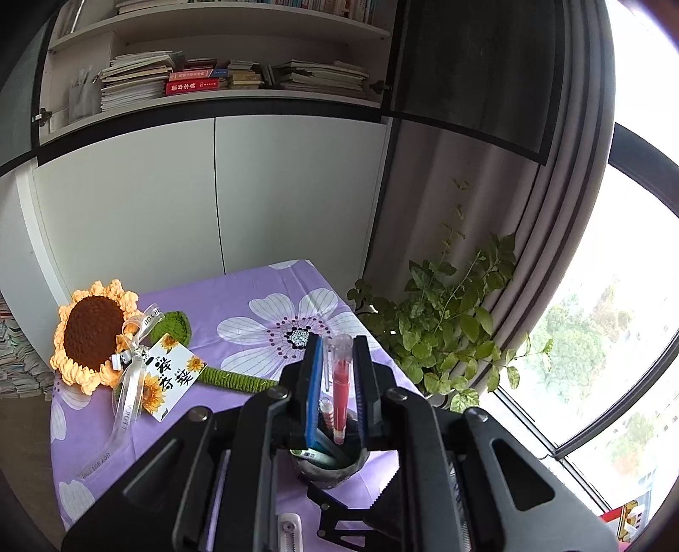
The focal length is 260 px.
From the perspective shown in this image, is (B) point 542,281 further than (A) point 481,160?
No

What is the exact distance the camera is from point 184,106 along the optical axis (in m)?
0.42

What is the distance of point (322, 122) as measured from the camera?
61.9 cm

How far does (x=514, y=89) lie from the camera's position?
377mm

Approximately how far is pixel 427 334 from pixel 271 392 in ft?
2.04

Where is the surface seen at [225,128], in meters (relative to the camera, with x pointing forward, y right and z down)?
(0.497, -0.270, -0.351)

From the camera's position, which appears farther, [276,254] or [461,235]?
[276,254]

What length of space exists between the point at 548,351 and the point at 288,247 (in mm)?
841

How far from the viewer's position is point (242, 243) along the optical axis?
2.314 feet

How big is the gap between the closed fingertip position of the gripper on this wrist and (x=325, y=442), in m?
0.14

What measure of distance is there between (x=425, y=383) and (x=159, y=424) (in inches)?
23.75

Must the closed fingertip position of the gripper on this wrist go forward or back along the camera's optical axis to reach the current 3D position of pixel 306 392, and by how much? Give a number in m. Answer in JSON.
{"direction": "back", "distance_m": 0.052}

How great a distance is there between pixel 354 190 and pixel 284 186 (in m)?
0.24

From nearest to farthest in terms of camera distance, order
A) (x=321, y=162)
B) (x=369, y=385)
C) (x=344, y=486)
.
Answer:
1. (x=369, y=385)
2. (x=344, y=486)
3. (x=321, y=162)

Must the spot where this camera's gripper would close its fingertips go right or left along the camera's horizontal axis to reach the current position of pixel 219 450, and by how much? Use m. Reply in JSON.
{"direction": "left", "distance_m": 0.036}

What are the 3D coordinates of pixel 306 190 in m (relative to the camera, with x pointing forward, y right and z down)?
(0.723, -0.100, -0.253)

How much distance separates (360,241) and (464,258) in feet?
1.35

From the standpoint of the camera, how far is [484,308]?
66.7 cm

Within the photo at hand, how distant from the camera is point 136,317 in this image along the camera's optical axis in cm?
29.1

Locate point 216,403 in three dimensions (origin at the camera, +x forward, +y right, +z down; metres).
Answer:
(0.286, -0.163, 0.165)

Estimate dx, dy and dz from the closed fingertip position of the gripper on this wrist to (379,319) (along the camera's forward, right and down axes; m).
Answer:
(0.591, 0.109, 0.082)

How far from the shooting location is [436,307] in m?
0.56

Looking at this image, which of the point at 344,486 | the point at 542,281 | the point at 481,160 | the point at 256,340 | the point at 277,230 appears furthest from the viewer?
the point at 277,230

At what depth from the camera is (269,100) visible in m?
0.53

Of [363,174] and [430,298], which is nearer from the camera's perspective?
[430,298]

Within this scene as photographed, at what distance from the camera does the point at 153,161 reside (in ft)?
1.44

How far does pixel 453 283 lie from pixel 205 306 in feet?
2.01
